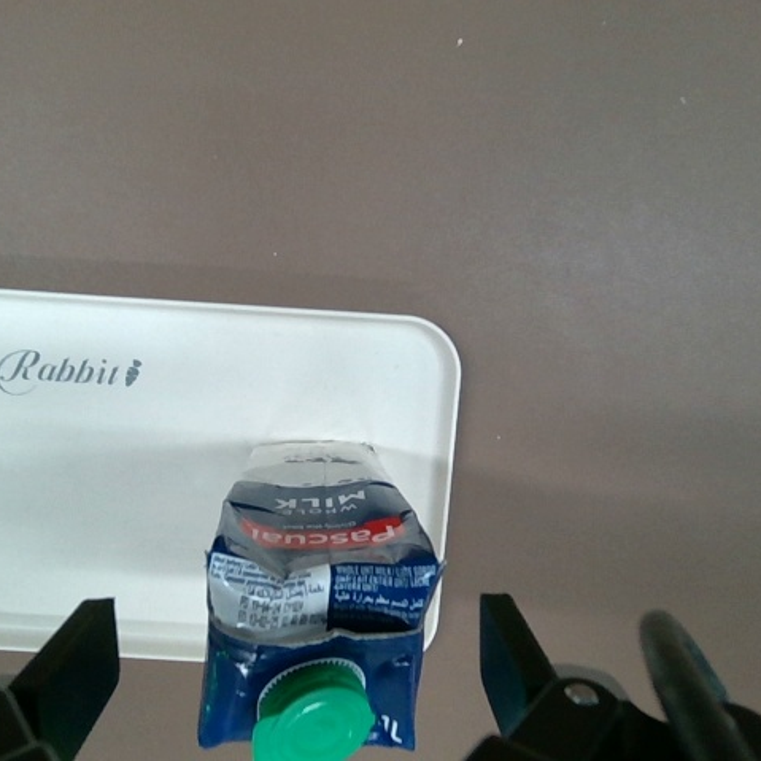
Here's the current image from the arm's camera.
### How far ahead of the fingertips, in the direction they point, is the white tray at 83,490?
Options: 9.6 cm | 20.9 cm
20.9 cm

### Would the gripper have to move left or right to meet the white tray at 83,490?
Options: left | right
left

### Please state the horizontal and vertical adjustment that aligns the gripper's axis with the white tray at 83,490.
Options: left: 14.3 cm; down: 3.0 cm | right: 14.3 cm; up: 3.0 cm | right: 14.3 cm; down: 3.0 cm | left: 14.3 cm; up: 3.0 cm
left: 14.3 cm; down: 3.0 cm

